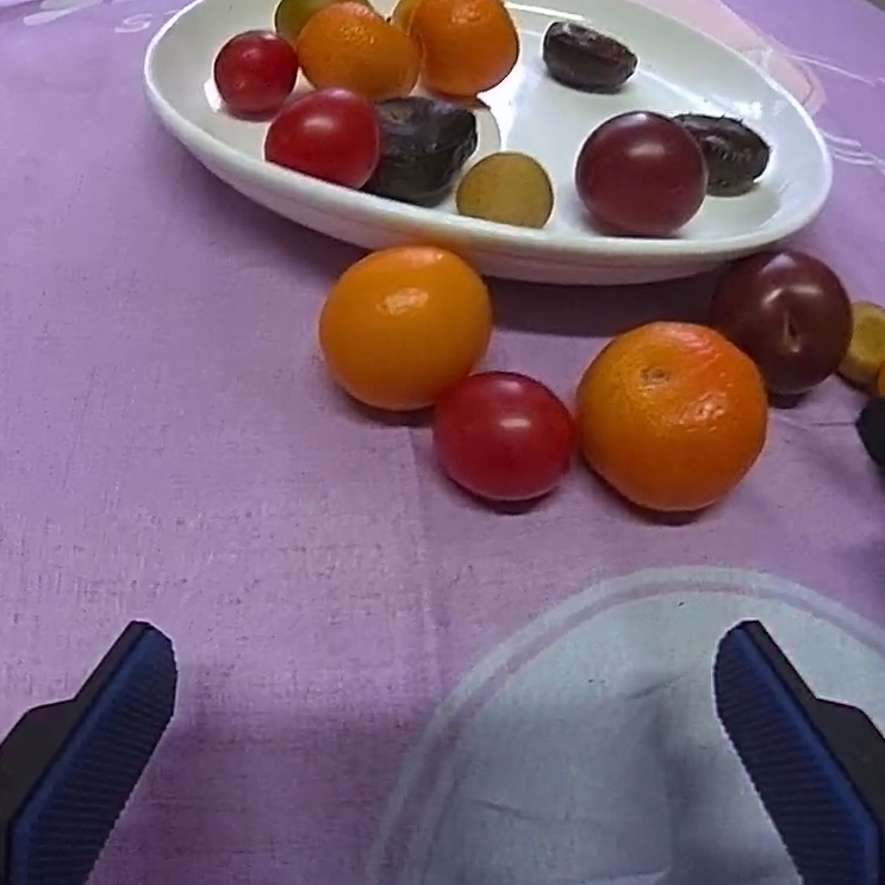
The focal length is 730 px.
Query: A mislabeled point sits on the small orange fruit near x=675, y=412 although it was supposed to mark the red tomato near x=503, y=429. Is the mistake an offset to the right or left?
a. left
b. right
Result: b.
Query: To slide the red tomato near x=503, y=429 horizontally in the image until it touches the small orange fruit near x=675, y=412, which way does the red tomato near x=503, y=429 move, right or left?
a. left
b. right
Result: b.
